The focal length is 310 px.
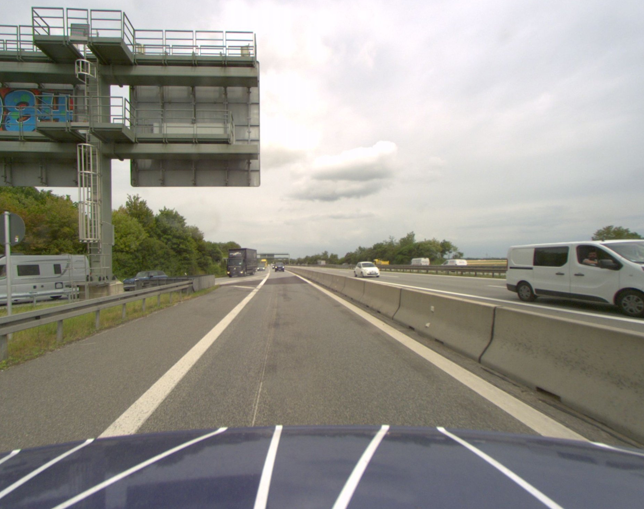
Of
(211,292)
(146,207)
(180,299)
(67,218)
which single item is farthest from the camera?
(146,207)

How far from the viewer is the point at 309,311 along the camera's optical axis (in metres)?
10.6

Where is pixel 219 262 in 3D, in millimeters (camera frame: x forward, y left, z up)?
(53890, 18643, -1461)

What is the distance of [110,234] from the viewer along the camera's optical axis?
40.2 feet

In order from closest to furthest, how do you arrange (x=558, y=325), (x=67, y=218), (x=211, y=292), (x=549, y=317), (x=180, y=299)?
(x=558, y=325) → (x=549, y=317) → (x=180, y=299) → (x=211, y=292) → (x=67, y=218)

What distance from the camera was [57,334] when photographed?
5.78 metres

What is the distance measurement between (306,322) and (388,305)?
232 centimetres

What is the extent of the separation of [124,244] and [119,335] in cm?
2761

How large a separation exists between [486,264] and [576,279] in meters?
3.61

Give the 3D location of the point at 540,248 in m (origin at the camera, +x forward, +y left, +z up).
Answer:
(11.48, -7.00, 0.16)

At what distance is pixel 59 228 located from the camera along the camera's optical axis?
23787mm

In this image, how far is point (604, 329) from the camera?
312 inches

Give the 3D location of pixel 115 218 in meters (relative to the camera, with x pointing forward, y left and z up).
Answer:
(30.62, 21.93, 3.85)

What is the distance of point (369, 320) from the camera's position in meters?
8.92

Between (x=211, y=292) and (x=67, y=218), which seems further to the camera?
(x=67, y=218)

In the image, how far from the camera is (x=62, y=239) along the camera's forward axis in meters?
23.8

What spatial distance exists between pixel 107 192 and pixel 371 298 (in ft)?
37.3

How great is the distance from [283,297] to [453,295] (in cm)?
754

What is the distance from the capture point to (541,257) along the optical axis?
10928 millimetres

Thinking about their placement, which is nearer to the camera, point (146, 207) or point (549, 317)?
point (549, 317)

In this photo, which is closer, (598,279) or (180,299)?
(598,279)

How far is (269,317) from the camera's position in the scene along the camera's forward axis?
9.36 metres

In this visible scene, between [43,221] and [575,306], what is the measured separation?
1276 inches
